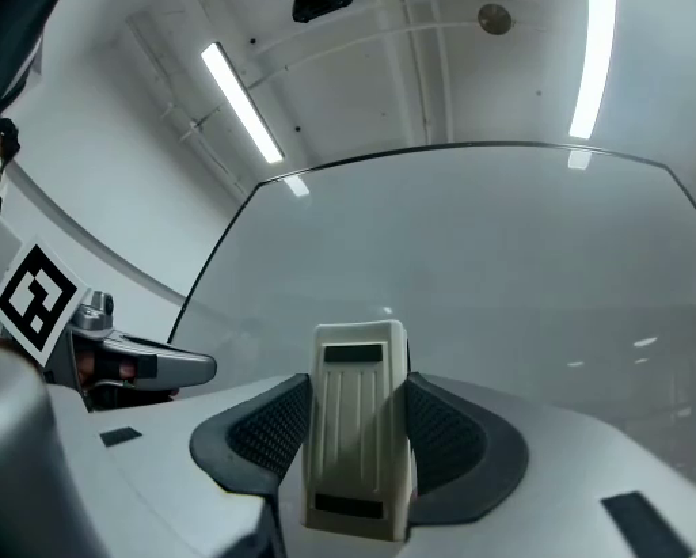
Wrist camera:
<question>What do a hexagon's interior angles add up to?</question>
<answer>The interior angles of a hexagon add up to 720 degrees.</answer>
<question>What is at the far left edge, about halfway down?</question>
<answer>A black and white square marker</answer>
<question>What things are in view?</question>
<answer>Ribbed cream block, gripper fingers, glossy board, ceiling lights, square marker, another gripper</answer>
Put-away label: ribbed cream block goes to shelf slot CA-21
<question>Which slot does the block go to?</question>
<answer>Shelf slot CA-21</answer>
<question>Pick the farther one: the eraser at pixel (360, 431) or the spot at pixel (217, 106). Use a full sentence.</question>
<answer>Comparing the spot at pixel (217, 106) and the eraser at pixel (360, 431), the more distant object is the spot at pixel (217, 106).</answer>
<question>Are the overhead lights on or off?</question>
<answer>On</answer>
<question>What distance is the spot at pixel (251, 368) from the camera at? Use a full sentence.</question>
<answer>The spot at pixel (251, 368) sits 0.28 m from the camera.</answer>
